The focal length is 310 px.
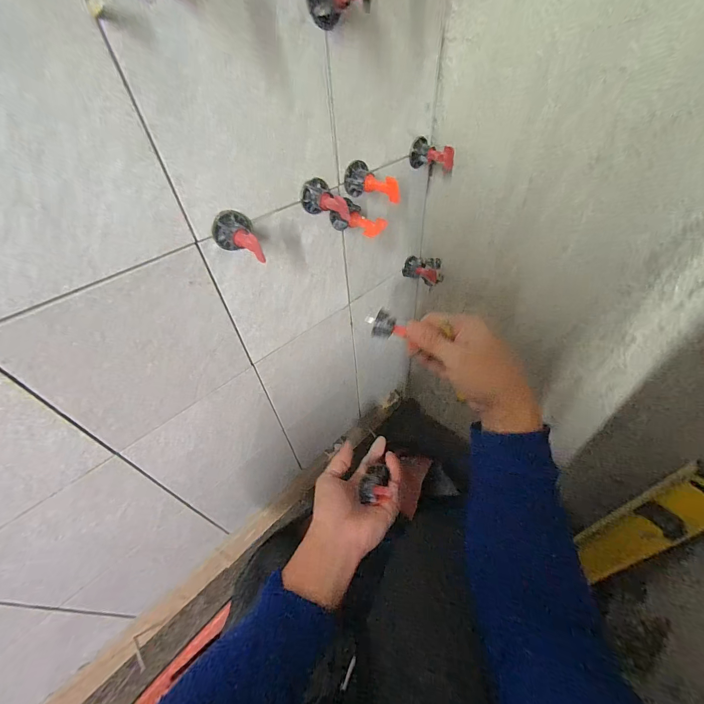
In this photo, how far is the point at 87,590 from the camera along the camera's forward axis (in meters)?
0.359

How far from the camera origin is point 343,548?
1.070 feet

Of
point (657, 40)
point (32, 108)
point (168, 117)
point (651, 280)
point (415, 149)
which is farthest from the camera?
point (415, 149)

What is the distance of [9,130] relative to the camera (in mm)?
161

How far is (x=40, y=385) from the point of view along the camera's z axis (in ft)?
0.740

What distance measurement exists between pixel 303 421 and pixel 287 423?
1.42 inches

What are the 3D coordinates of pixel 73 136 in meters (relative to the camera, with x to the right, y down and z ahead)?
(-0.158, -0.122, 0.177)

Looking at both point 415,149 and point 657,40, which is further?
point 415,149

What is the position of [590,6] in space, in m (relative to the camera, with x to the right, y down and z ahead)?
(0.183, -0.265, 0.239)

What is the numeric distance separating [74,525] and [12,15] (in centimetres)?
37.7

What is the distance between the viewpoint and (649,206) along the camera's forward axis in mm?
276

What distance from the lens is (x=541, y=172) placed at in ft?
1.045

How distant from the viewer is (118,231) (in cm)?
21.2

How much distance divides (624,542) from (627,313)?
32.2 cm

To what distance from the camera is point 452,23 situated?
0.304 metres

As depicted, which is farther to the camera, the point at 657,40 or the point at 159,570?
the point at 159,570

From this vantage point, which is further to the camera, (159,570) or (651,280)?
(159,570)

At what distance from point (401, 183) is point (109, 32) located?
287mm

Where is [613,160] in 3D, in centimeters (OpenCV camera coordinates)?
(23.3, -17.0, 27.7)

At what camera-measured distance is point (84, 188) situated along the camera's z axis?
7.49 inches

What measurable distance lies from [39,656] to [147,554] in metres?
0.144

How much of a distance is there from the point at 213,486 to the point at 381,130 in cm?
47.1

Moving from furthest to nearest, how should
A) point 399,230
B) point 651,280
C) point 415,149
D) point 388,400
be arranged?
point 388,400 → point 399,230 → point 415,149 → point 651,280
